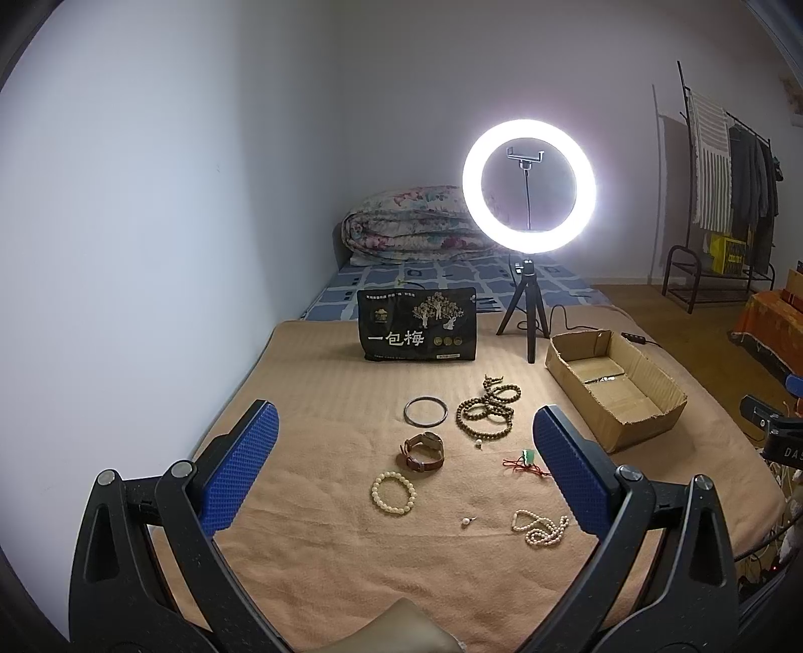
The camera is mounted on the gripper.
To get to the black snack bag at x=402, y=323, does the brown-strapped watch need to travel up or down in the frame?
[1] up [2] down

[1]

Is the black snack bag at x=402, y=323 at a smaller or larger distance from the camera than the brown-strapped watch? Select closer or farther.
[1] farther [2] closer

[1]

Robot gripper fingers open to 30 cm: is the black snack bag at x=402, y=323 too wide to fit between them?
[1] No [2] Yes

[1]

